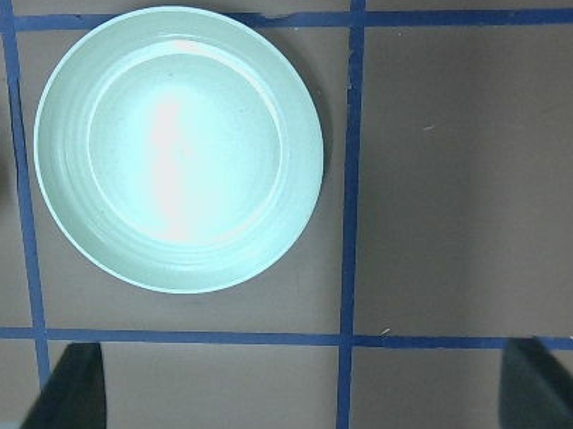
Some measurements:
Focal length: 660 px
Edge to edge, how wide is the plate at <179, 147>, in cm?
Roughly 19.7 centimeters.

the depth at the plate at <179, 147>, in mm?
Approximately 463 millimeters.

